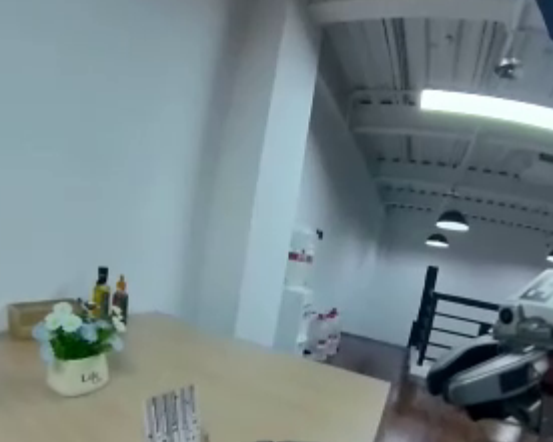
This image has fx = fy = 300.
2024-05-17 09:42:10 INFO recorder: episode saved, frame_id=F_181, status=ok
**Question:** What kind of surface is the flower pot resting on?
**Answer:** It is resting on a light wood-coloured tabletop.

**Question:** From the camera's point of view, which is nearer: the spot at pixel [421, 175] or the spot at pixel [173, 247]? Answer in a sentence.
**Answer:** It's the spot at pixel [173, 247].

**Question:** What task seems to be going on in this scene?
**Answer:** No clear task is visible, though a robotic device is positioned near a table.

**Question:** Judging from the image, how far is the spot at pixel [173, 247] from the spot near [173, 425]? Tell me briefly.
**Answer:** approx 1.04 m

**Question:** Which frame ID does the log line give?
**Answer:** F_181

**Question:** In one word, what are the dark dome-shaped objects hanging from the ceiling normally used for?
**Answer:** Lighting

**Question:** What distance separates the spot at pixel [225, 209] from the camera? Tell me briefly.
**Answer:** 1.48 m.

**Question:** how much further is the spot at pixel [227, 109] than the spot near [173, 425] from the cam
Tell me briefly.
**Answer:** Close to 1.23 m.

